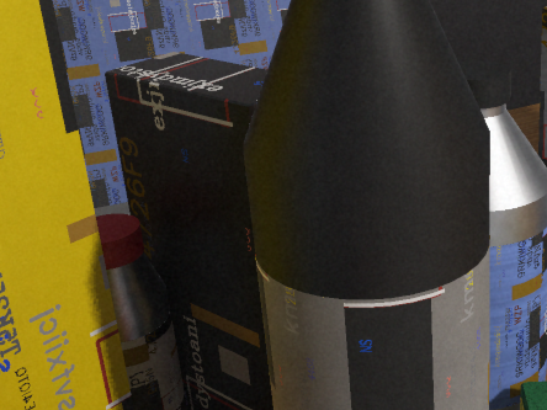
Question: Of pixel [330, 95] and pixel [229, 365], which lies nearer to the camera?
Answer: pixel [330, 95]

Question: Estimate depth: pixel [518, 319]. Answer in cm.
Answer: 37.9 cm

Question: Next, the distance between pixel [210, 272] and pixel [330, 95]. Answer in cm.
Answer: 17.7 cm

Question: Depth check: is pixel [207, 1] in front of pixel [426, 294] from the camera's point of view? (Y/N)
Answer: N

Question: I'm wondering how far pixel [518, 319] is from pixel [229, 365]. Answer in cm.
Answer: 13.5 cm

